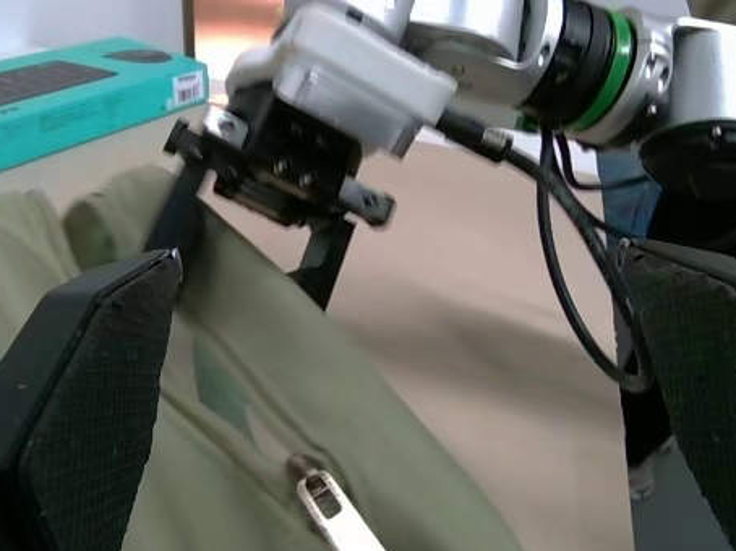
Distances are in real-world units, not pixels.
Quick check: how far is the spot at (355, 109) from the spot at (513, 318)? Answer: Somewhere around 25.2 cm.
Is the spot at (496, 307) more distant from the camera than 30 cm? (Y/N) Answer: Y
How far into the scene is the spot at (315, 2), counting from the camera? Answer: Roughly 21.9 cm.
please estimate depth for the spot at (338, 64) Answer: 20.4 cm from the camera.
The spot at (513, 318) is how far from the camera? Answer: 42.8 cm.
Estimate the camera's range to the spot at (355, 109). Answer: Roughly 21.2 cm.
